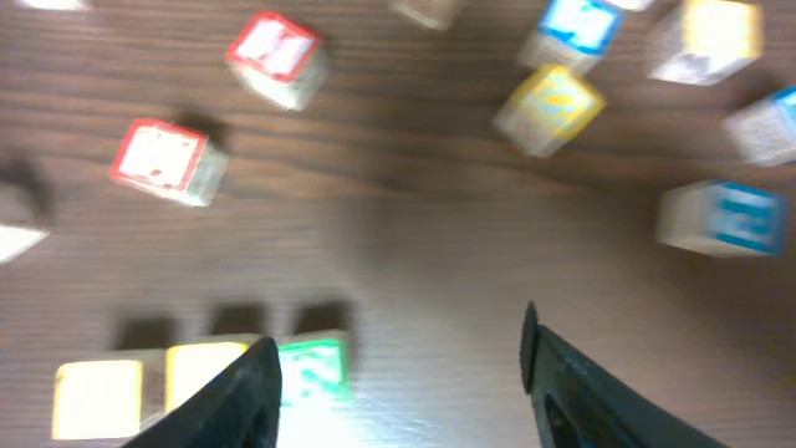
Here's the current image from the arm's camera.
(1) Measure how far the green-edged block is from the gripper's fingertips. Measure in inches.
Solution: 3.5 inches.
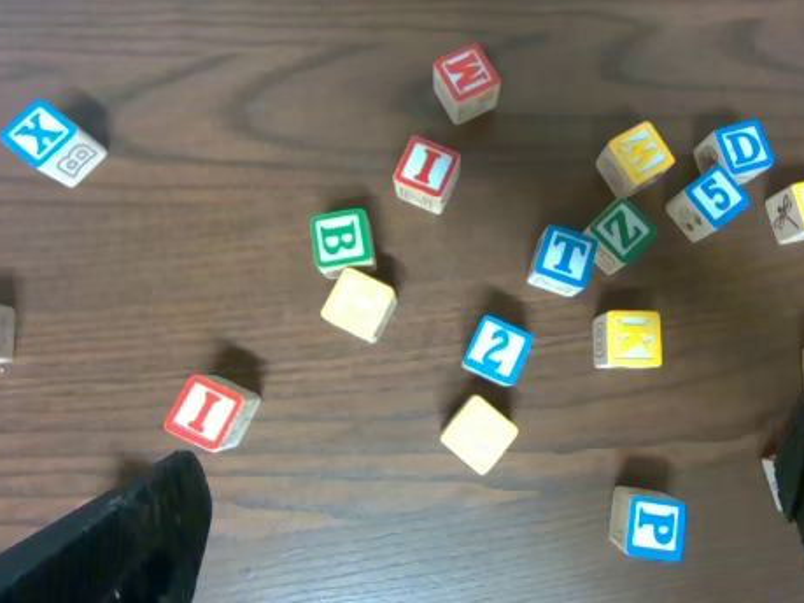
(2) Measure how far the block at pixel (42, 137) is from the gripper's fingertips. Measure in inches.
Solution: 13.3 inches.
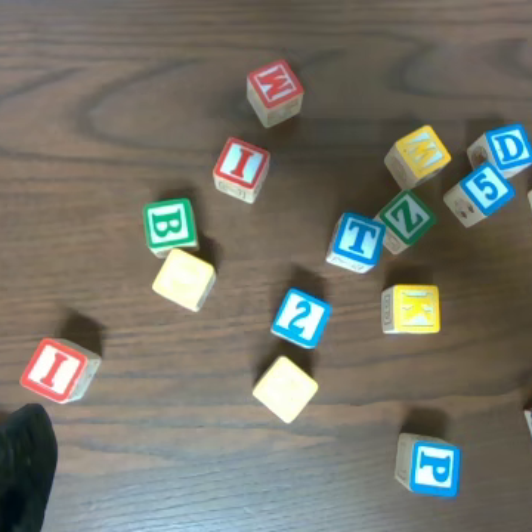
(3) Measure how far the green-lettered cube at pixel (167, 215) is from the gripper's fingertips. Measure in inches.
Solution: 9.4 inches.
